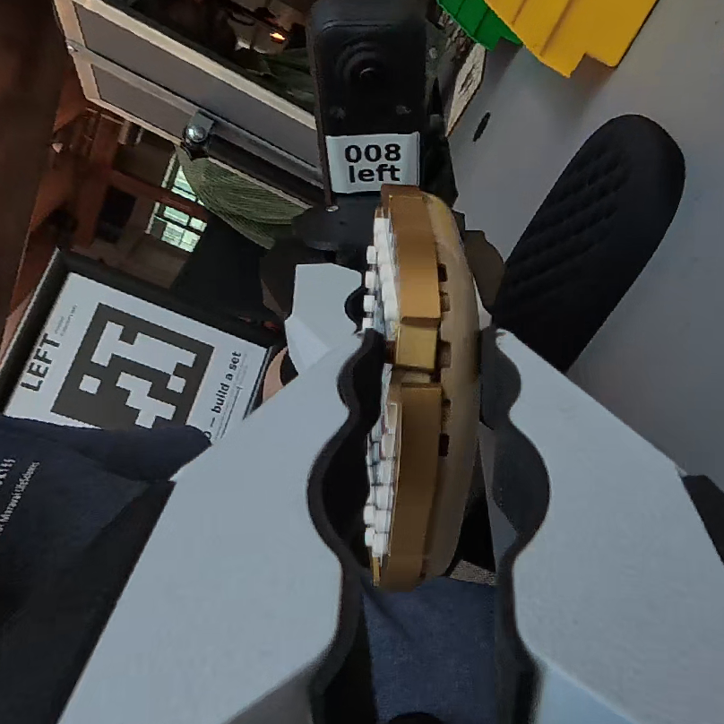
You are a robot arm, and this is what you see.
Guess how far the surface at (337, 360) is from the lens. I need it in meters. 0.12 m.
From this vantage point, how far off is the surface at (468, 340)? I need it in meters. 0.14 m.
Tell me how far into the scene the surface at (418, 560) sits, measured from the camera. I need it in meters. 0.16 m.
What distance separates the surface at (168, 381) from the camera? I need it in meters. 0.96 m.
